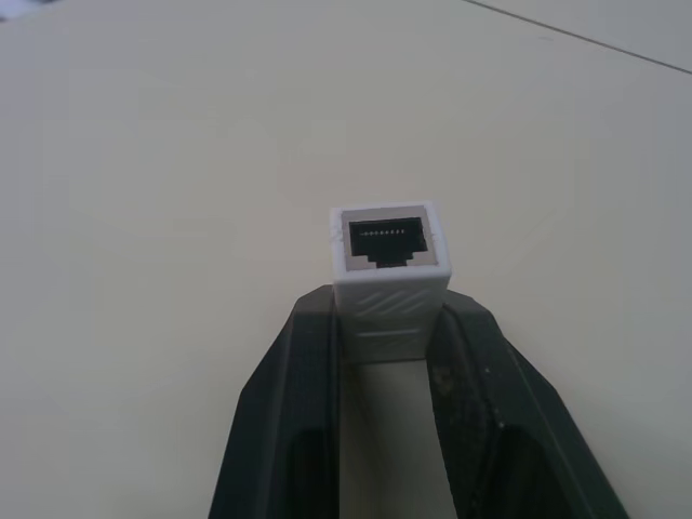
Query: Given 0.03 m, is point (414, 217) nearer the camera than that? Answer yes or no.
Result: No
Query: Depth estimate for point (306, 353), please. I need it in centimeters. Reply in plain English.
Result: Measured from the camera, point (306, 353) is 6.8 cm away.
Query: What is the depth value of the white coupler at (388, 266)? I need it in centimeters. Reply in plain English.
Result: The white coupler at (388, 266) appears at a camera distance of 7.5 cm.
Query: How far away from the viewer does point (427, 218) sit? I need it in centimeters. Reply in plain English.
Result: The distance between the lens and point (427, 218) is 8.0 cm.
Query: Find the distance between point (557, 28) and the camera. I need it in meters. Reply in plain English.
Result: Point (557, 28) is at a depth of 0.192 m.
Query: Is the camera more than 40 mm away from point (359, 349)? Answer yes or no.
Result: Yes
